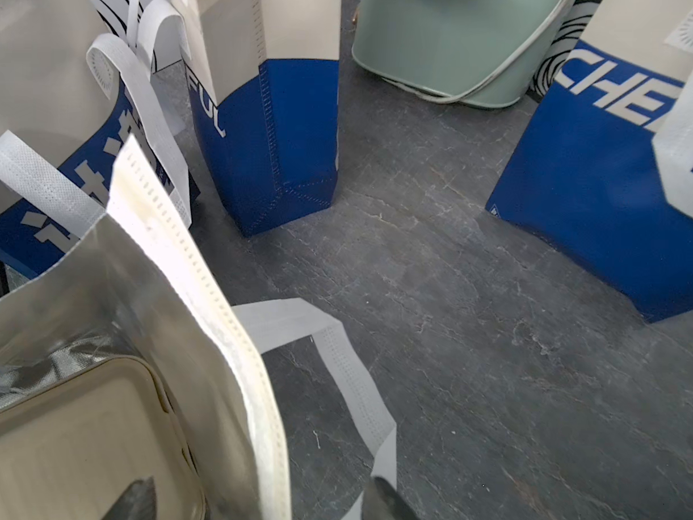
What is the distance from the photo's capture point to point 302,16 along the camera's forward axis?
0.892ft

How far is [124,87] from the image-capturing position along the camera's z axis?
9.59 inches

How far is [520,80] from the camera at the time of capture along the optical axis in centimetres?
51.9

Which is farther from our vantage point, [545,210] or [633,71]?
[545,210]

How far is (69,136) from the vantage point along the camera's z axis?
0.225 m

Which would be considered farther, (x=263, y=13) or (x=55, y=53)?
(x=263, y=13)

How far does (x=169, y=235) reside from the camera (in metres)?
0.089

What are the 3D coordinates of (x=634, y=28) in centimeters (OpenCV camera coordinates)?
(18.2, -14.2, 31.1)

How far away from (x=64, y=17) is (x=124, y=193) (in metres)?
0.187

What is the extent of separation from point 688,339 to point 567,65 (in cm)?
27.0

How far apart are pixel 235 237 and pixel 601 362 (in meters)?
0.384

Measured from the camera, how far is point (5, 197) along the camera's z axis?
0.698 feet

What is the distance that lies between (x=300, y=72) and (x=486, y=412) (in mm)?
323

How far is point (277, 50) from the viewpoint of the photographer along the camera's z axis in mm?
291

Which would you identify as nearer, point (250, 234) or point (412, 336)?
point (412, 336)

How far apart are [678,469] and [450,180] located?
31.7 cm

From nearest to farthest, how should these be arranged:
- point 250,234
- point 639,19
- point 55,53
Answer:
1. point 55,53
2. point 639,19
3. point 250,234

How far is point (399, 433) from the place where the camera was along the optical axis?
1.200ft

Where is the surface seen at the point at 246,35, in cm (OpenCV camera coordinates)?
(-7.4, -15.0, 27.0)

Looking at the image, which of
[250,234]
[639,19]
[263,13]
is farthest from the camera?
[250,234]

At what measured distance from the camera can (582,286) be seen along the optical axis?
45.3cm

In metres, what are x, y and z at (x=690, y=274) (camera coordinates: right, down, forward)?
(0.260, 0.013, 0.371)

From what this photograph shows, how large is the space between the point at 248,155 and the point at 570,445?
1.217 feet
